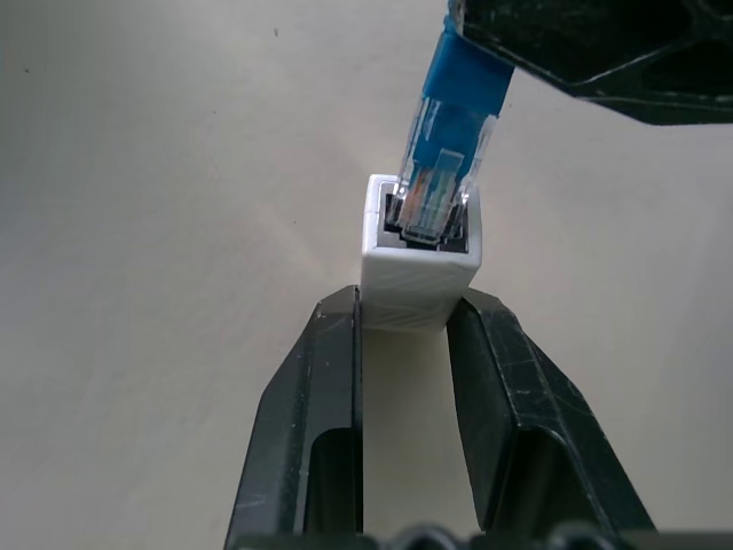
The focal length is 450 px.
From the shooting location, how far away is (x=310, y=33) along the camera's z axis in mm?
127

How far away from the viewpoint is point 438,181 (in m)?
0.074

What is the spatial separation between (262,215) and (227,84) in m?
0.038

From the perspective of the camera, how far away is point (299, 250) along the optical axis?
11.0cm

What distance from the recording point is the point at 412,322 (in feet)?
0.317

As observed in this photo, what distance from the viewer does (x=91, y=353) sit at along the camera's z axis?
3.72 inches

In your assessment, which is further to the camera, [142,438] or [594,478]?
[142,438]

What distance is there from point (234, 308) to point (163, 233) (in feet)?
0.079

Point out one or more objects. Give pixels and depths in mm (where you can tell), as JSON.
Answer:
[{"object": "white coupler", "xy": [420, 262], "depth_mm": 78}, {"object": "blue cable", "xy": [464, 85]}]

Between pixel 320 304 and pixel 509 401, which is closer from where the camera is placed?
pixel 509 401

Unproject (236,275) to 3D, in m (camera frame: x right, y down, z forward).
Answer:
(-0.030, 0.000, 0.105)

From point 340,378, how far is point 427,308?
30 mm

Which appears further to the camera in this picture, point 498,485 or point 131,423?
point 131,423

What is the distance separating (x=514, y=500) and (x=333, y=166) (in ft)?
0.283

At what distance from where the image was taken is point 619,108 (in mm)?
61

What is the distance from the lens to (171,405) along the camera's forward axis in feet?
0.315

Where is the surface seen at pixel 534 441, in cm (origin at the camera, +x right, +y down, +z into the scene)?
(2.3, 2.3, 6.1)

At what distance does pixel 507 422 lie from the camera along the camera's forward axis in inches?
2.44
